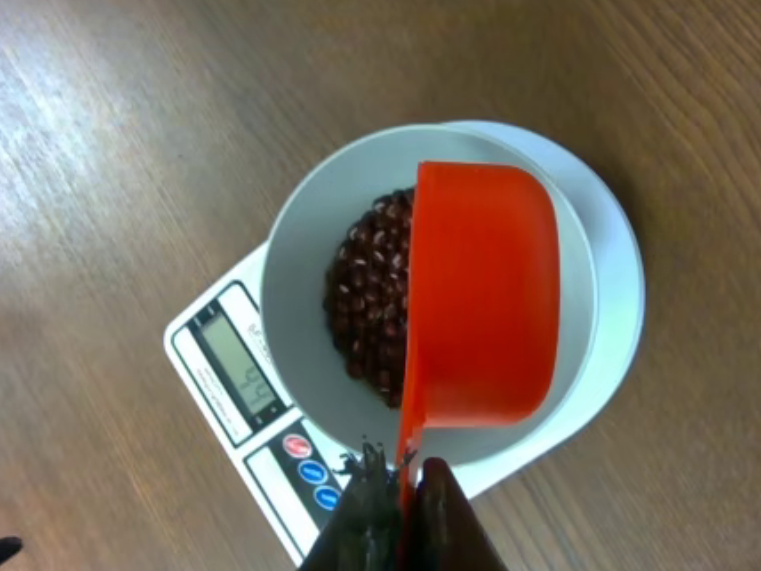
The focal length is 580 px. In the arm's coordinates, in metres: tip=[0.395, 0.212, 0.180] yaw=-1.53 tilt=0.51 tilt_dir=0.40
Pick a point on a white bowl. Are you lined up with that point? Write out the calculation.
White bowl: pixel (368, 169)
Where the gripper would land: (490, 364)
Error right in the picture ≈ -0.042 m
Error up in the picture ≈ 0.082 m
Picture right, in the arm's axes = (cos(yaw), sin(yaw)) = (cos(-1.53), sin(-1.53)) = (0.041, -0.999)
Picture up, in the arm's axes = (-sin(yaw), cos(yaw)) = (0.999, 0.041)
Move = error right × picture right + error up × picture up = -0.042 × (0.041, -0.999) + 0.082 × (0.999, 0.041) = (0.080, 0.045) m
Target = tip + move = (0.395, 0.212) + (0.080, 0.045) = (0.475, 0.257) m
Distance to move = √(0.080² + 0.045²) = 0.092 m
Lined up (within 0.02 m)? 0.092 ≥ 0.02, so no
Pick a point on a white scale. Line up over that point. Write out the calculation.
White scale: pixel (281, 452)
Where the gripper would land: (490, 364)
Error right in the picture ≈ -0.101 m
Error up in the picture ≈ -0.044 m
Picture right, in the arm's axes = (cos(yaw), sin(yaw)) = (cos(-1.53), sin(-1.53)) = (0.041, -0.999)
Picture up, in the arm's axes = (-sin(yaw), cos(yaw)) = (0.999, 0.041)
Move = error right × picture right + error up × picture up = -0.101 × (0.041, -0.999) + (-0.044) × (0.999, 0.041) = (-0.048, 0.099) m
Target = tip + move = (0.395, 0.212) + (-0.048, 0.099) = (0.347, 0.311) m
Distance to move = √((-0.048)² + 0.099²) = 0.110 m
Lined up before the move (within 0.02 m)? 0.110 ≥ 0.02, so no
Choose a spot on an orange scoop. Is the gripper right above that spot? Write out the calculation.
Orange scoop: pixel (482, 329)
Where the gripper would land: (490, 364)
Error right in the picture ≈ 0.011 m
Error up in the picture ≈ 0.026 m
Picture right, in the arm's axes = (cos(yaw), sin(yaw)) = (cos(-1.53), sin(-1.53)) = (0.041, -0.999)
Picture up, in the arm's axes = (-sin(yaw), cos(yaw)) = (0.999, 0.041)
Move = error right × picture right + error up × picture up = 0.011 × (0.041, -0.999) + 0.026 × (0.999, 0.041) = (0.026, -0.010) m
Target = tip + move = (0.395, 0.212) + (0.026, -0.010) = (0.421, 0.202) m
Distance to move = √(0.026² + (-0.010)²) = 0.028 m
Lined up (within 0.02 m)? 0.028 ≥ 0.02, so no
